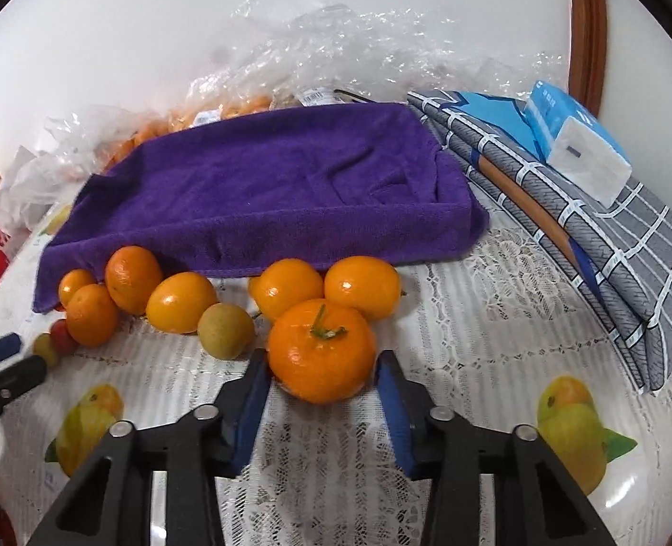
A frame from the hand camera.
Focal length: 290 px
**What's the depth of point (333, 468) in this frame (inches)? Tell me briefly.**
It's 3.8 in away.

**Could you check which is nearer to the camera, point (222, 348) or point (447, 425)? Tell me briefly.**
That would be point (447, 425).

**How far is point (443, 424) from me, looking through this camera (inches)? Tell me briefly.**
Somewhere near 2.7 in.

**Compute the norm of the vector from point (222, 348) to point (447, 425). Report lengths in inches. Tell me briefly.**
Just about 3.9 in.

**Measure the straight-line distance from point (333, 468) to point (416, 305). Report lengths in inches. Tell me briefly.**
I get 3.5 in.

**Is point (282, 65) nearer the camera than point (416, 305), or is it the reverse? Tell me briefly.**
point (416, 305)

